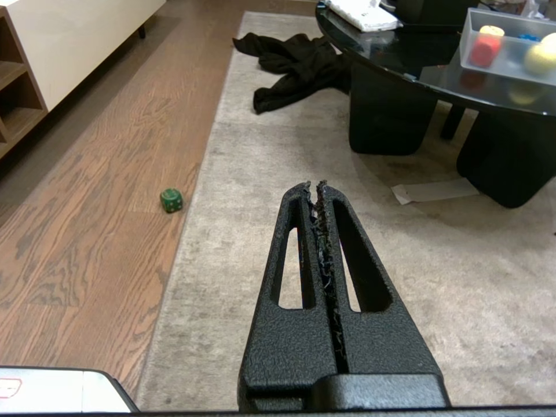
Depth estimate for the point at (64, 230), please. [centimetres]
About 94.2 centimetres.
Estimate the real-world distance between the point at (230, 17) and the point at (202, 234). [centimetres]
About 163.9 centimetres.
What depth does the camera see the point at (361, 161) at in centimetres?
About 122.5 centimetres.
The point at (534, 154) and the point at (467, 144): which is further from the camera?
The point at (467, 144).
Next: the point at (202, 234) or the point at (230, 17), which is closer to the camera?
The point at (202, 234).
